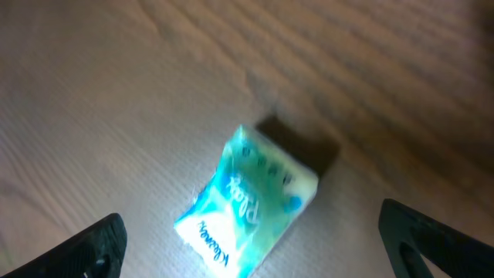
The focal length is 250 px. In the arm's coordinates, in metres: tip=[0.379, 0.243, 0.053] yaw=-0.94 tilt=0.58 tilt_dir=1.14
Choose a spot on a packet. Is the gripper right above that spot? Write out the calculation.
Packet: pixel (258, 193)
Spot straight below the gripper: (263, 213)
Offset right in the image ≈ -0.002 m
Offset up in the image ≈ 0.009 m
Image right, in the arm's axes = (cos(yaw), sin(yaw)) = (cos(-0.94), sin(-0.94)) = (0.590, -0.808)
Image up, in the arm's axes = (-sin(yaw), cos(yaw)) = (0.808, 0.590)
Move = offset right * image right + offset up * image up = -0.002 * (0.590, -0.808) + 0.009 * (0.808, 0.590) = (0.006, 0.007) m
New position = tip + move = (0.379, 0.243) + (0.006, 0.007) = (0.385, 0.250) m
Length of the move = sqrt(0.006^2 + 0.007^2) = 0.009 m
Lined up (within 0.02 m)? 0.009 < 0.02, so yes
